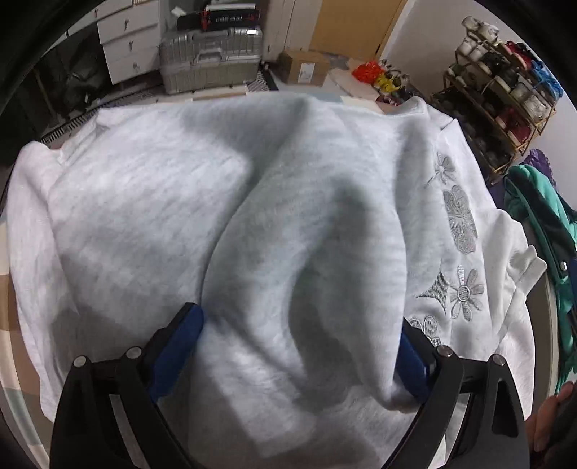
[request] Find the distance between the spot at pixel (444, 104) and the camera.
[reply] 86.8 cm from the camera.
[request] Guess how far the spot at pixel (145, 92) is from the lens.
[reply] Roughly 76.8 cm from the viewpoint.
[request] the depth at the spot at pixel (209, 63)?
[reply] Maybe 68.2 cm.
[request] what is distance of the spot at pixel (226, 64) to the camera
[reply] It's about 71.7 cm away.
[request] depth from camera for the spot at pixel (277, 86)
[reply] I'd estimate 89.9 cm.
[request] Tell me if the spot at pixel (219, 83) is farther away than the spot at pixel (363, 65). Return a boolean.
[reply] False
